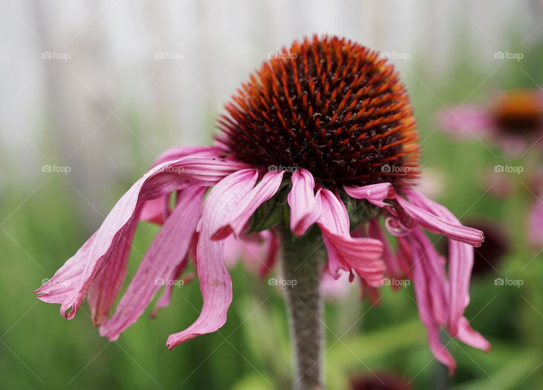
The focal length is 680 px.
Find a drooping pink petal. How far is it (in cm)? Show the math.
Pixel: (122, 223)
Endpoints: (42, 299), (203, 157)
Size in the image = √((203 − 42)² + (299 − 157)²) = 215 px
Physical size ≈ 3.5 cm
Depth = focal length × physical size / size in the image = 680 × 3.5 / 215 = 11.1 cm
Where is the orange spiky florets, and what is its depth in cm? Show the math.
Pixel: (325, 115)
Endpoints: (228, 103), (417, 132)
Size in the image = √((417 − 228)² + (132 − 103)²) = 191 px
Physical size ≈ 3.6 cm
Depth = focal length × physical size / size in the image = 680 × 3.6 / 191 = 12.8 cm
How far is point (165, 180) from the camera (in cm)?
11.6
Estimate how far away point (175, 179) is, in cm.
11.7
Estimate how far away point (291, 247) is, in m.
0.124
